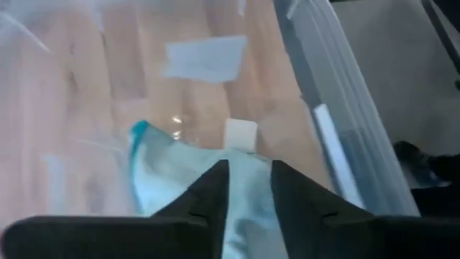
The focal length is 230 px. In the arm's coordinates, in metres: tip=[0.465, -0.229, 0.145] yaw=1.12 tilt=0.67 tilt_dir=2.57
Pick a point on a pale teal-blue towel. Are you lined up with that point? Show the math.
Pale teal-blue towel: at (164, 173)
Where the gripper would land, going straight down: (228, 192)
Gap right in the image ≈ -0.065 m
Gap up in the image ≈ 0.015 m
Image right, in the arm's axes = (cos(yaw), sin(yaw)) = (cos(1.12), sin(1.12)) = (0.436, 0.900)
Image up, in the arm's axes = (-sin(yaw), cos(yaw)) = (-0.900, 0.436)
Move = gap right · image right + gap up · image up = -0.065 · (0.436, 0.900) + 0.015 · (-0.900, 0.436) = (-0.042, -0.052) m
Target = tip + move = (0.465, -0.229) + (-0.042, -0.052) = (0.423, -0.281) m
Distance to move = √((-0.042)² + (-0.052)²) = 0.067 m
Lined up (within 0.02 m)? 0.067 ≥ 0.02, so no
